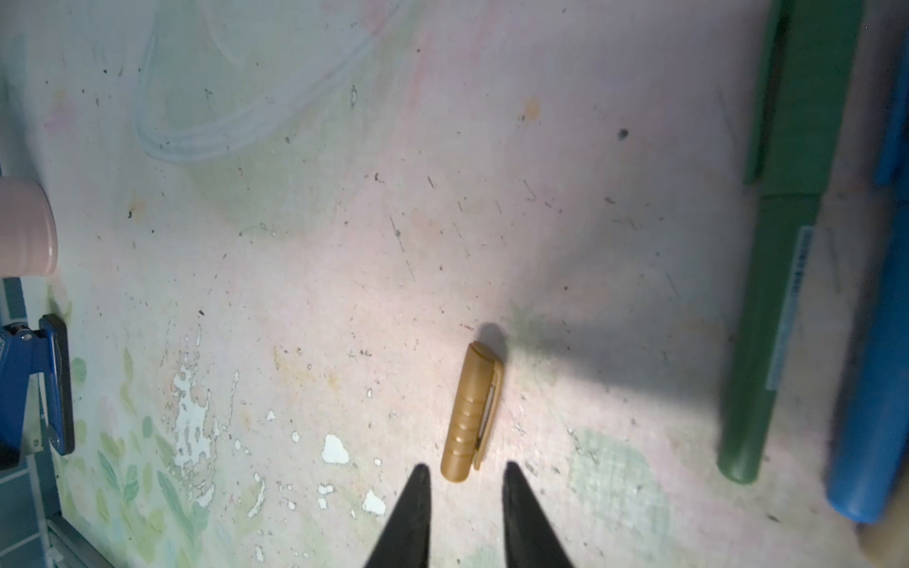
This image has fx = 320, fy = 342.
<question>How far forward, along the gripper's axis, is the golden-brown pen cap near (481, 371) from the tips of the jaws (inches)?</question>
<answer>About 1.5in along the axis.</answer>
<question>What's the planar correction from the current tool axis to the golden-brown pen cap near (481, 371) (inches)?</question>
<answer>0.3in right and 0.2in up to line up with the golden-brown pen cap near (481, 371).</answer>
